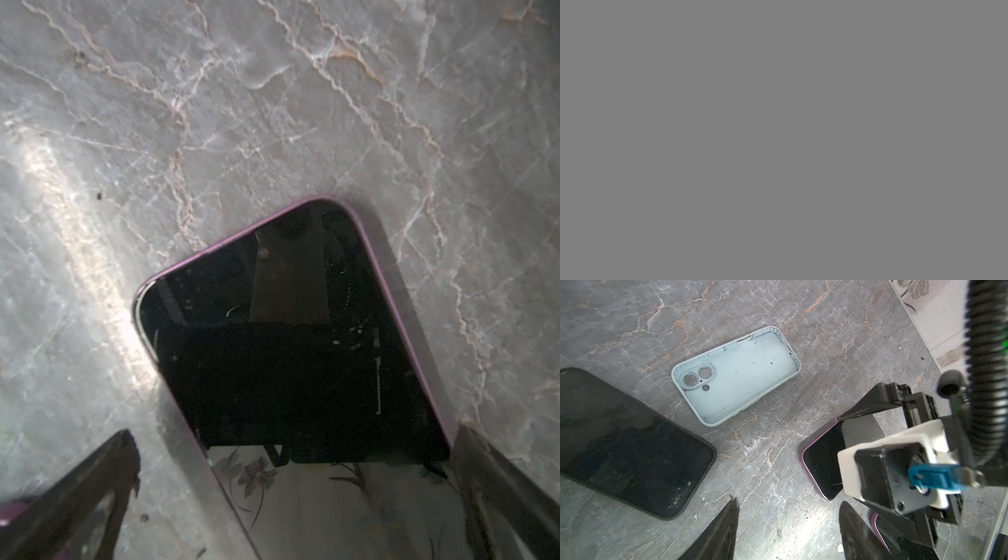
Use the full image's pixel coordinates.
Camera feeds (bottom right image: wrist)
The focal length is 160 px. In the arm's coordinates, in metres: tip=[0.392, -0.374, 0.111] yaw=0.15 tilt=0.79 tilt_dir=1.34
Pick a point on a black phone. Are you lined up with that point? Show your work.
Black phone: at (620, 437)
Where the gripper would land if it went straight down: (758, 485)
Error right in the image: about -0.130 m
Error up in the image: about 0.046 m
Image right, in the arm's axes = (cos(yaw), sin(yaw)) = (cos(0.15), sin(0.15)) = (0.989, 0.149)
Image up, in the arm's axes = (-sin(yaw), cos(yaw)) = (-0.149, 0.989)
Move = error right * image right + error up * image up = -0.130 * (0.989, 0.149) + 0.046 * (-0.149, 0.989) = (-0.135, 0.026) m
New position = tip + move = (0.392, -0.374) + (-0.135, 0.026) = (0.257, -0.348) m
Distance to move = sqrt((-0.135)^2 + 0.026^2) = 0.137 m
Lined up (within 0.02 m)? 0.137 >= 0.02, so no
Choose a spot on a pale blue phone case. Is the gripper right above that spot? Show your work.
Pale blue phone case: at (736, 377)
Where the gripper would land if it went straight down: (758, 485)
Error right in the image: about -0.033 m
Error up in the image: about 0.122 m
Image right, in the arm's axes = (cos(yaw), sin(yaw)) = (cos(0.15), sin(0.15)) = (0.989, 0.149)
Image up, in the arm's axes = (-sin(yaw), cos(yaw)) = (-0.149, 0.989)
Move = error right * image right + error up * image up = -0.033 * (0.989, 0.149) + 0.122 * (-0.149, 0.989) = (-0.051, 0.116) m
New position = tip + move = (0.392, -0.374) + (-0.051, 0.116) = (0.341, -0.258) m
Distance to move = sqrt((-0.051)^2 + 0.116^2) = 0.127 m
Lined up (within 0.02 m)? 0.127 >= 0.02, so no
